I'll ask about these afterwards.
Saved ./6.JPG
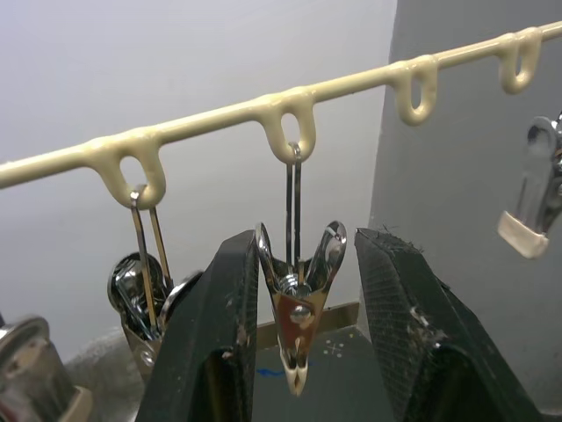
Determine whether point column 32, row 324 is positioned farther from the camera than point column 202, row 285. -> Yes
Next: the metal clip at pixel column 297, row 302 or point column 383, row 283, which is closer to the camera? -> point column 383, row 283
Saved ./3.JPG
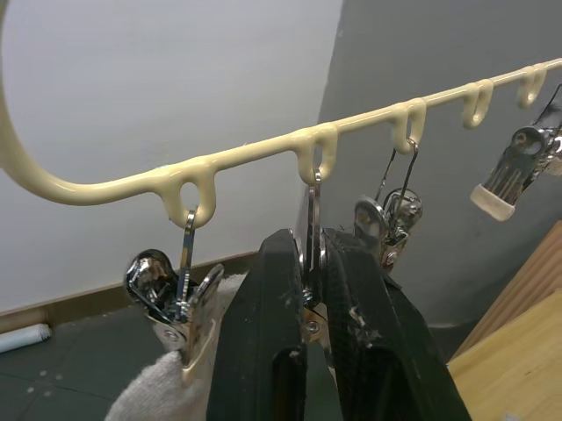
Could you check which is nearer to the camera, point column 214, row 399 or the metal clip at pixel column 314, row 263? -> point column 214, row 399
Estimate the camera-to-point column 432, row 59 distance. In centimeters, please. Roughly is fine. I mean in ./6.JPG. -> 12
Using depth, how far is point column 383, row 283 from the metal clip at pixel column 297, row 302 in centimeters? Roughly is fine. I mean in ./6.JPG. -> 3
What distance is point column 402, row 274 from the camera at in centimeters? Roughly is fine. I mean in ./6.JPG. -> 7
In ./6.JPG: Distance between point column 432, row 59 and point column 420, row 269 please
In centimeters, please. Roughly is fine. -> 8
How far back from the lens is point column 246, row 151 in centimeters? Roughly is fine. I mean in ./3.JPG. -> 11
